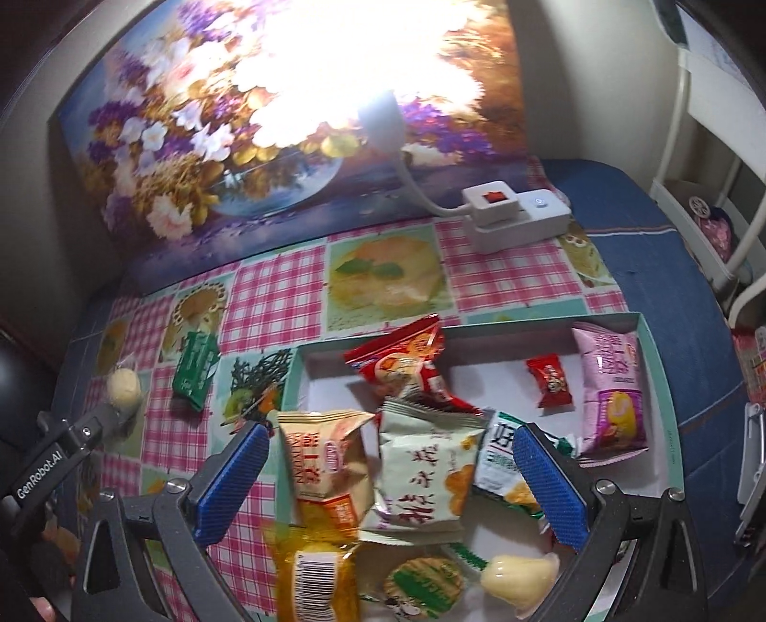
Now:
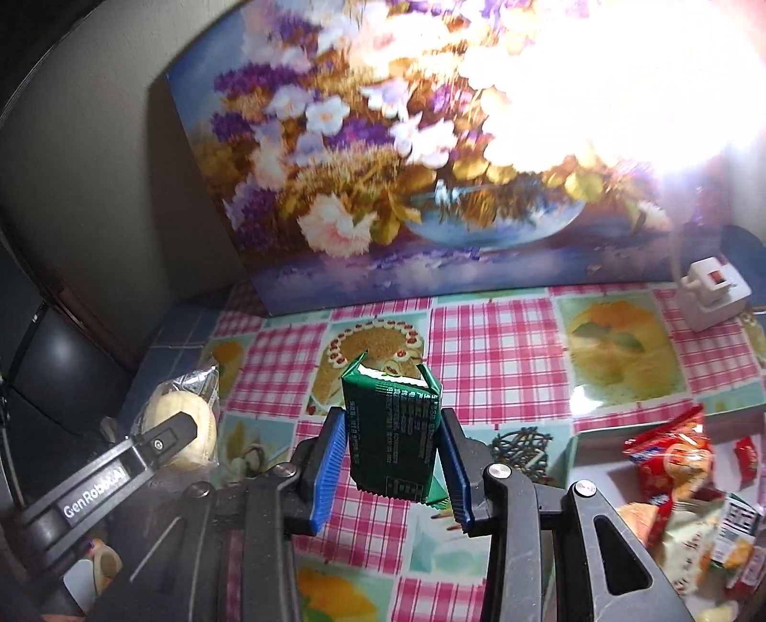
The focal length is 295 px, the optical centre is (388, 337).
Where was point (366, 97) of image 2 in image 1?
[176, 118]
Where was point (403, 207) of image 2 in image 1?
[207, 194]
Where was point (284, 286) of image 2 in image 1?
[147, 269]
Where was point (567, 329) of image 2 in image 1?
[331, 268]
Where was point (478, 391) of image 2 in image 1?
[254, 325]
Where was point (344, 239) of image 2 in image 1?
[176, 226]
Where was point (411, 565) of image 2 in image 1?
hidden
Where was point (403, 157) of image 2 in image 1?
[201, 157]
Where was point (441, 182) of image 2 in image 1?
[227, 170]
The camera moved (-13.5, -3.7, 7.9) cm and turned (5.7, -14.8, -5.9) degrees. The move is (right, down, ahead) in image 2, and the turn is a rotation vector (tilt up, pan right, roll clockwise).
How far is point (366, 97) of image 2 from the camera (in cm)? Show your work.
In image 1: (176, 118)
Lens distortion: too large to triangulate
Depth by eye: about 19.2 cm
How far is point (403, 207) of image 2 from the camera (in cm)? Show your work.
In image 1: (207, 194)
Lens distortion: too large to triangulate
Depth by eye: about 25.5 cm
